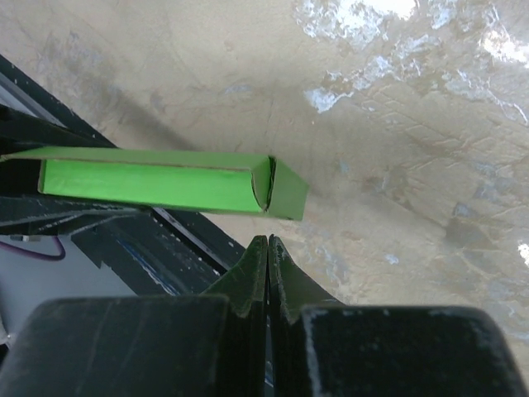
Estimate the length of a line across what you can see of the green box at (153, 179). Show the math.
Physical size ~ 2.5 cm
Endpoints: (151, 205), (156, 152)
Size in the image = sqrt((156 - 151)**2 + (205 - 152)**2) = 53 px
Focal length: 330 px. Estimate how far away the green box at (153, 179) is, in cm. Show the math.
Depth = focal length * physical size / size in the image = 330 * 2.5 / 53 = 15.6 cm
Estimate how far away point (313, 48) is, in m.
0.211
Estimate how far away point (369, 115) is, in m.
0.204
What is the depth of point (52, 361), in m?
0.030
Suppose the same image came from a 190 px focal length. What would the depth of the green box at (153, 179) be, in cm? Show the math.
Depth = focal length * physical size / size in the image = 190 * 2.5 / 53 = 9.0 cm
